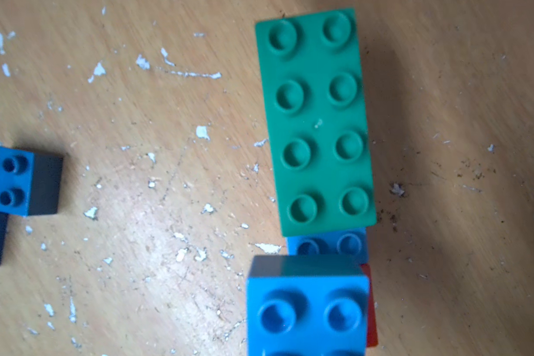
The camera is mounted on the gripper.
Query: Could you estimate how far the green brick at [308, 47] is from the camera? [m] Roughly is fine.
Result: 0.09
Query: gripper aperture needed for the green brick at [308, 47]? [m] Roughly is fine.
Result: 0.03
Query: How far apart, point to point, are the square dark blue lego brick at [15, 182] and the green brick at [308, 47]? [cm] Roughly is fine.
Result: 17
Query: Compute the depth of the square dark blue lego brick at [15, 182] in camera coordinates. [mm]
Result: 154
